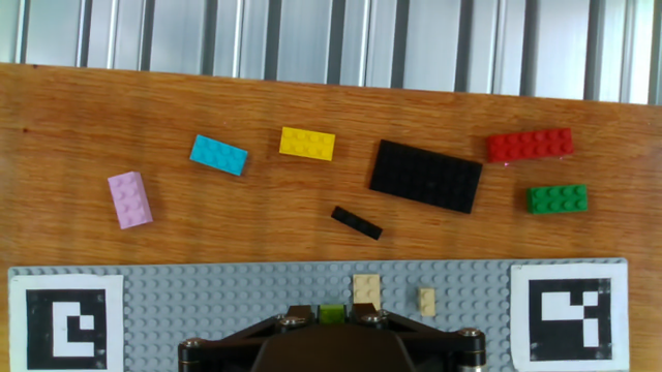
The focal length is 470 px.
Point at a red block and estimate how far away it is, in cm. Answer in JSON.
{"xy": [541, 144], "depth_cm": 27.7}
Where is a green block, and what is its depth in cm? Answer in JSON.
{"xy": [557, 199], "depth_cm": 27.8}
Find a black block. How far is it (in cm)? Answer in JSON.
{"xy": [424, 176], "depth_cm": 28.4}
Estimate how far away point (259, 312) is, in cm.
28.9
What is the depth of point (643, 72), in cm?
29.0
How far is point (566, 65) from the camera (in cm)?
29.1
